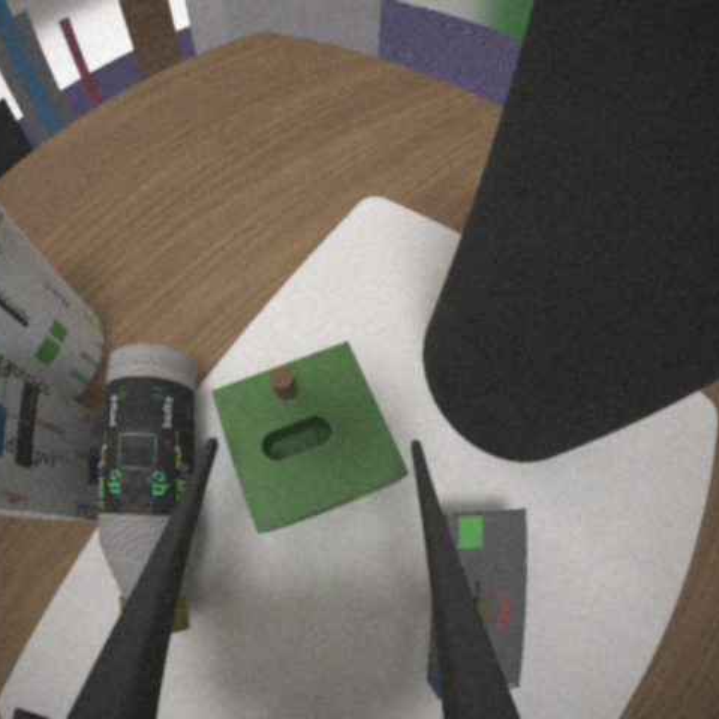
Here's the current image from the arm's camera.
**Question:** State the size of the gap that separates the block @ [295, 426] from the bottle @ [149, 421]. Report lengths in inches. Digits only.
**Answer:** 0.5

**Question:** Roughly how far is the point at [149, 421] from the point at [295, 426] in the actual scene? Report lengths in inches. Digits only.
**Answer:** 2.4

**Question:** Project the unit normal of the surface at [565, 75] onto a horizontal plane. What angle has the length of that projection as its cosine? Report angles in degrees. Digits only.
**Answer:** 0

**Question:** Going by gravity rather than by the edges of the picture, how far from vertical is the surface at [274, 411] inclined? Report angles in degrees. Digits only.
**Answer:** 90

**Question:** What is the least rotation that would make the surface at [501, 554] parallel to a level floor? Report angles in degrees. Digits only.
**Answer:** 0

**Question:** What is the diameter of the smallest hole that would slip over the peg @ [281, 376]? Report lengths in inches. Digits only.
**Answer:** 0.4

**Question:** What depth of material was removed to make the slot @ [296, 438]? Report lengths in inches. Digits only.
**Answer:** 0.7

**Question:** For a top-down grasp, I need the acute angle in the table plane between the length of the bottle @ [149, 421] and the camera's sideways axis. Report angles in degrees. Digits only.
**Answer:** 82

